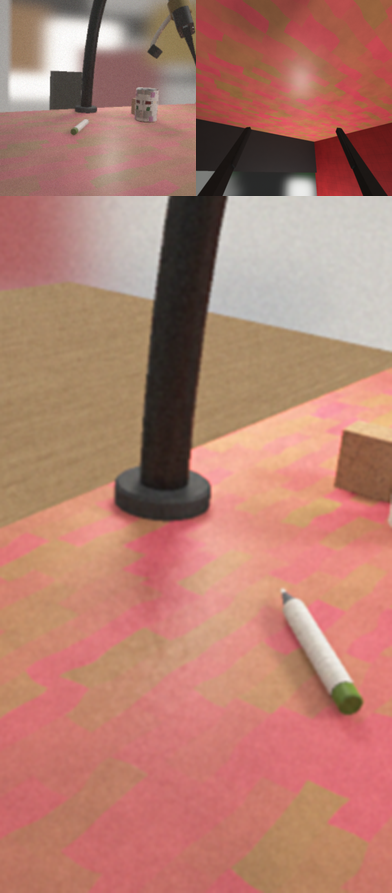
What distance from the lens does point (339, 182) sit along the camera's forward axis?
64.0 cm

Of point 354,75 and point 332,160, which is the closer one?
point 354,75

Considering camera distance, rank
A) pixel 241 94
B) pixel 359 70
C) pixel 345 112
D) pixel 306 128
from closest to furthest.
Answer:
pixel 359 70 < pixel 241 94 < pixel 345 112 < pixel 306 128

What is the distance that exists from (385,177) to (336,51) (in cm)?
66.4

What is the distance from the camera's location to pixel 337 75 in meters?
0.27

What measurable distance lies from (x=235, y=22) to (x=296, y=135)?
0.76 metres

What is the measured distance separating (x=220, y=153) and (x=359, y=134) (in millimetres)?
857

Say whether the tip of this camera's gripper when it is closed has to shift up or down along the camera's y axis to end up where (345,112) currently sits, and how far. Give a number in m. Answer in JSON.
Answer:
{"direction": "down", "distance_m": 0.030}

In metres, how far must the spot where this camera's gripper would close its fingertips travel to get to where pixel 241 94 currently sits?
0.32

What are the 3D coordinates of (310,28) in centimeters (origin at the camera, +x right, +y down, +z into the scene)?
(3.1, -13.3, 18.5)

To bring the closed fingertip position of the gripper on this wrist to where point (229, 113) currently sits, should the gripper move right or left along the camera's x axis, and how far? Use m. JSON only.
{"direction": "left", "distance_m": 0.326}

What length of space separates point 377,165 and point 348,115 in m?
0.33

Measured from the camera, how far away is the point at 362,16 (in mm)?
168

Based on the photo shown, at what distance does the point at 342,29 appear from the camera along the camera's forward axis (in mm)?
183

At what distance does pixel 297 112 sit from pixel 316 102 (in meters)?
0.12

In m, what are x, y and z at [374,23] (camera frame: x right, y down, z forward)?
(0.145, -0.136, 0.174)

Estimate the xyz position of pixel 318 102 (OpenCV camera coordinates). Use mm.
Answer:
(99, 21, 391)

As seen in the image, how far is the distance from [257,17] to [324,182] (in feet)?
3.27

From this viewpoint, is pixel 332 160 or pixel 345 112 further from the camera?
pixel 332 160

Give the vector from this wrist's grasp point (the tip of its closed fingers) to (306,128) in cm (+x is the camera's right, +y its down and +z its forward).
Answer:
(8.5, 17.4, 54.1)

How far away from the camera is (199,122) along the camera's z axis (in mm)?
561

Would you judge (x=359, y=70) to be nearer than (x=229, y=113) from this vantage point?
Yes

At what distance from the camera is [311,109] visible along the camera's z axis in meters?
0.43

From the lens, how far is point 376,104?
0.39 meters

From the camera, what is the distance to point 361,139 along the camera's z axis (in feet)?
2.03

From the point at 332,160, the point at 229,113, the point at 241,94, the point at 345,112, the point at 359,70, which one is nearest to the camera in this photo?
the point at 359,70

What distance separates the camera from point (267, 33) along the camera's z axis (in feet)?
0.64
